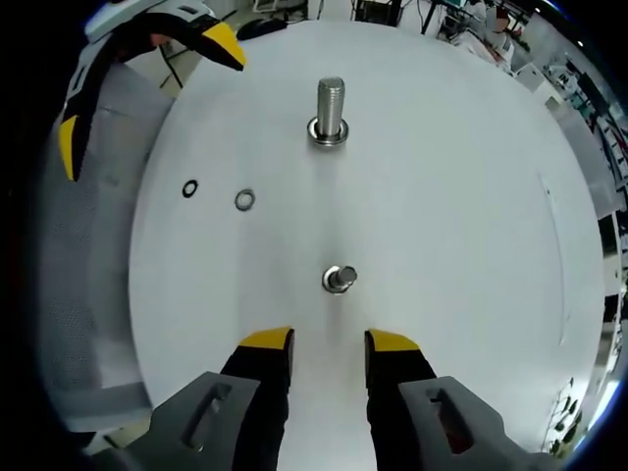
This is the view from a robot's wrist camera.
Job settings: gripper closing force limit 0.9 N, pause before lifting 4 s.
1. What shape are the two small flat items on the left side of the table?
They are ring-shaped, each with a hole in the middle.
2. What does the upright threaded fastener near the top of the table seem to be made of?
It seems to be made of shiny, silvery metal.
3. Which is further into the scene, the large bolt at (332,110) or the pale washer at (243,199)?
Of the large bolt at (332,110) and the pale washer at (243,199), the one sitting further away is the pale washer.
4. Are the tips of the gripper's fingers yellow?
Yes, they are yellow.
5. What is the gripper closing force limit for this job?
The gripper closing force limit is 0.9 N.
